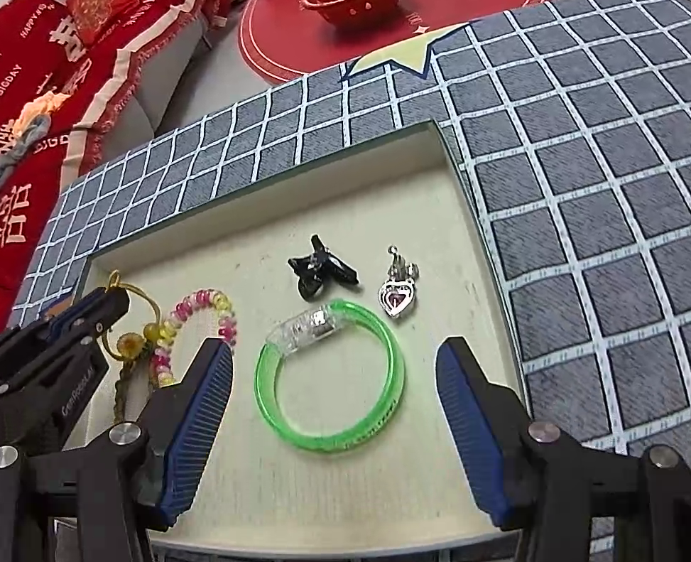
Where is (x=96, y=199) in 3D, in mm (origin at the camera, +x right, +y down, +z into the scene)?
(-291, -90, 445)

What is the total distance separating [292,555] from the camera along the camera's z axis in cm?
14.8

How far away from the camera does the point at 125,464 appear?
0.07 meters

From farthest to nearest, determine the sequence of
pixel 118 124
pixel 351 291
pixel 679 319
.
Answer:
pixel 118 124, pixel 351 291, pixel 679 319

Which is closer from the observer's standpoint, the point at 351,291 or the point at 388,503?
the point at 388,503

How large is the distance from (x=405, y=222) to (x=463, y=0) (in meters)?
0.53

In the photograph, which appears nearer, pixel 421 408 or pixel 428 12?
pixel 421 408

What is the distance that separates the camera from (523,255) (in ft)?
0.69

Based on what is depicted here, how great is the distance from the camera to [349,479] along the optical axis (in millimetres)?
187

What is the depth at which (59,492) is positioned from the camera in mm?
64

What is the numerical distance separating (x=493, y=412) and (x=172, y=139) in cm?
44.1

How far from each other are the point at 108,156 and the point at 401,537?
4.168ft

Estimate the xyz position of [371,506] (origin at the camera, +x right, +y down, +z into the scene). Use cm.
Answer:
(1.2, 10.1, 17.8)

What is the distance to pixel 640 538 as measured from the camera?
55mm

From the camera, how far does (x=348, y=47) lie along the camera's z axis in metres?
0.61

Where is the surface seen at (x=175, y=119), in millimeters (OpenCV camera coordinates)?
(-729, -681, 1675)

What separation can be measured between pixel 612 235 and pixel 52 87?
79.33 inches

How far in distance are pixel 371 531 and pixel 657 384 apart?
0.14m

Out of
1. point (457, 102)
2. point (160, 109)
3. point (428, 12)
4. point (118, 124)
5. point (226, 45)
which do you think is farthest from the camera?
point (226, 45)

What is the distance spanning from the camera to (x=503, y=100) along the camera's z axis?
0.27 meters

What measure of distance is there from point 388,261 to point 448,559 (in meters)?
0.15

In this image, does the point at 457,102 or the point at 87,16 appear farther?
the point at 87,16

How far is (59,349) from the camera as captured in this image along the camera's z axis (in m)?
0.18
